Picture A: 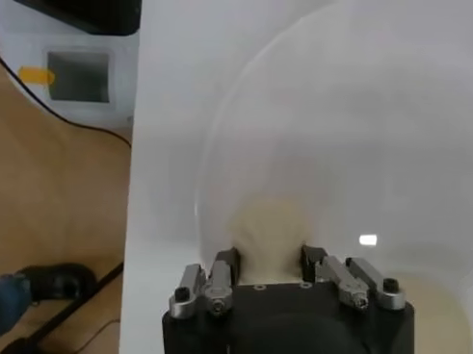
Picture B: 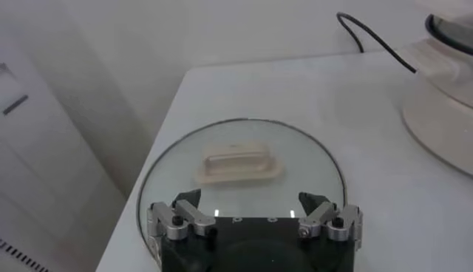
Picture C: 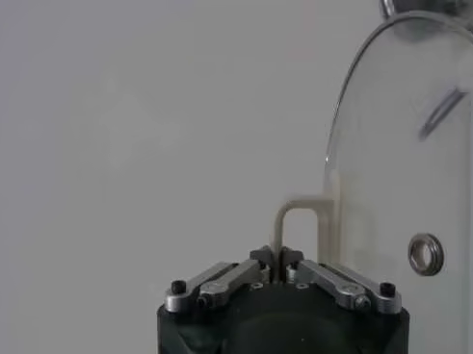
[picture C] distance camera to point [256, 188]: 53.7 centimeters
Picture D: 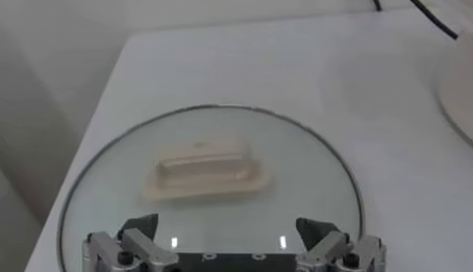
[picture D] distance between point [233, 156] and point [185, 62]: 28.0 centimeters
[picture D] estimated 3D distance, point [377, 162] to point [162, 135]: 23.5 centimeters
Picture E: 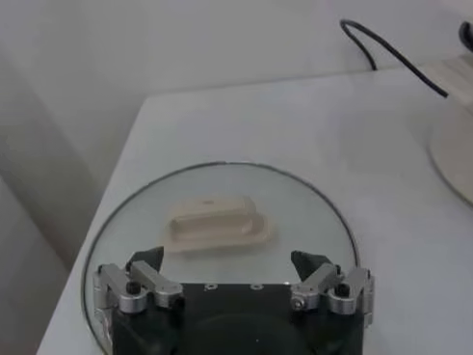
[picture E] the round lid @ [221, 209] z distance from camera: 30.3 centimeters
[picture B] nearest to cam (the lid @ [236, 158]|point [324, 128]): the lid @ [236, 158]
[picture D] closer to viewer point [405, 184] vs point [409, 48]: point [405, 184]
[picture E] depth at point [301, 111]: 54.5 centimeters
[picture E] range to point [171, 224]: 30.7 centimeters
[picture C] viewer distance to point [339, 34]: 51.9 centimeters
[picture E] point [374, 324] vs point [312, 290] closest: point [312, 290]
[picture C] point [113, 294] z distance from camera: 56.0 centimeters
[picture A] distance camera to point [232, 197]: 25.0 centimeters
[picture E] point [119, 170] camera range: 45.4 centimeters
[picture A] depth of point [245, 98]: 24.2 centimeters
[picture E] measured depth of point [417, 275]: 30.2 centimeters
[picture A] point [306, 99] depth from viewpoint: 24.3 centimeters
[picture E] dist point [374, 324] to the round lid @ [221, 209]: 16.2 centimeters
